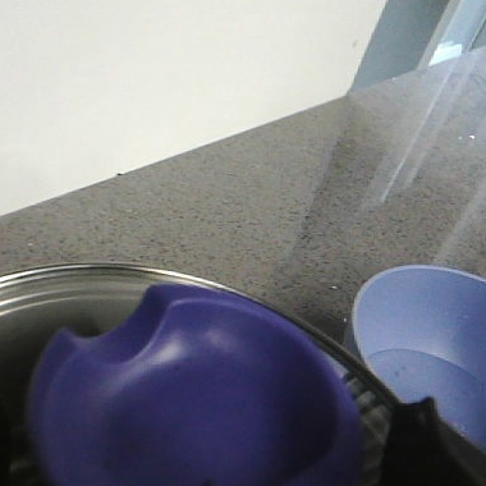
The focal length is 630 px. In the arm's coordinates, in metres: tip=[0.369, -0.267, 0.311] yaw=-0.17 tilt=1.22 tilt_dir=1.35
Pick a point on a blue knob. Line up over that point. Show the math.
Blue knob: pixel (196, 431)
Where the gripper would land: (200, 446)
Offset right in the picture ~ -0.001 m
Offset up in the picture ~ 0.004 m
Picture right, in the arm's axes = (cos(yaw), sin(yaw)) = (cos(-0.17), sin(-0.17)) = (0.986, -0.169)
Picture up, in the arm's axes = (-sin(yaw), cos(yaw)) = (0.169, 0.986)
Move = offset right * picture right + offset up * picture up = -0.001 * (0.986, -0.169) + 0.004 * (0.169, 0.986) = (0.000, 0.004) m
Target = tip + move = (0.369, -0.267) + (0.000, 0.004) = (0.369, -0.263) m
Length of the move = sqrt(0.000**2 + 0.004**2) = 0.004 m
Lined up before the move (within 0.02 m)? 0.004 < 0.02, so yes
